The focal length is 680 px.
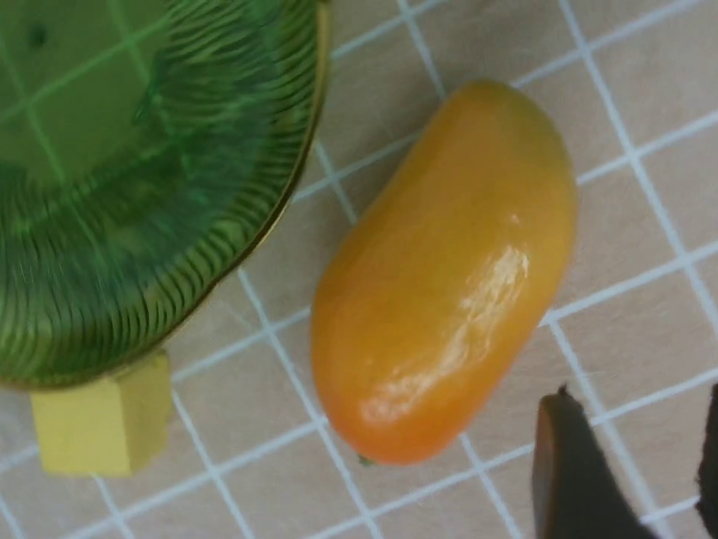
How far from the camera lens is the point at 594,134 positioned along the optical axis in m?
0.223

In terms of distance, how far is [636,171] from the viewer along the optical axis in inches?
8.73

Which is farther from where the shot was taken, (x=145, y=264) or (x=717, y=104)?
(x=145, y=264)

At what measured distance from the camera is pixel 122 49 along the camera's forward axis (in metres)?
0.261

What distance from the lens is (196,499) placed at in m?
0.279

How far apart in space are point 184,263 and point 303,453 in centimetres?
8.7

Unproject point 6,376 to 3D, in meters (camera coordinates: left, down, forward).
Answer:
(0.125, 0.038, 0.246)

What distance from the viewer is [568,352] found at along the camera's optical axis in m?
0.234

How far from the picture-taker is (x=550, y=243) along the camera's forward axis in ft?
0.648

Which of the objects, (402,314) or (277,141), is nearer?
(402,314)

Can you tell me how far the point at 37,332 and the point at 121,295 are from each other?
0.112 ft

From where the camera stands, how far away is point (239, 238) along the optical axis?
9.23 inches

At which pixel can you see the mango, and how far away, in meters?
(445, 278), 0.197 meters

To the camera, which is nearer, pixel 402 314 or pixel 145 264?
pixel 402 314

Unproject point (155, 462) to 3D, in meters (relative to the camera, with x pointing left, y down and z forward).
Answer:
(0.083, 0.079, 0.280)

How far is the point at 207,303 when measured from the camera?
0.873 ft

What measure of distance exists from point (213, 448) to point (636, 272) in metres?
0.173
